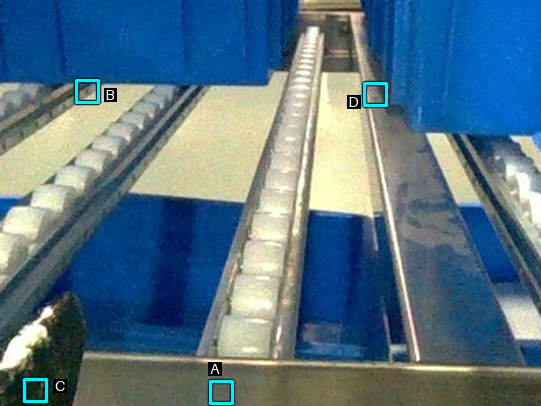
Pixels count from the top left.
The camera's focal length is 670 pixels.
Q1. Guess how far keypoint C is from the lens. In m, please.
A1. Approximately 0.085 metres

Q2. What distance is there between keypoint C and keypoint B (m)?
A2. Approximately 0.751 metres

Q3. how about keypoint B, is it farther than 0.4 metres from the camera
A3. Yes

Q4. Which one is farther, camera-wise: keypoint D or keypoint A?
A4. Keypoint D

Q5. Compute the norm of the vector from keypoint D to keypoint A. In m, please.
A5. Approximately 0.393 metres

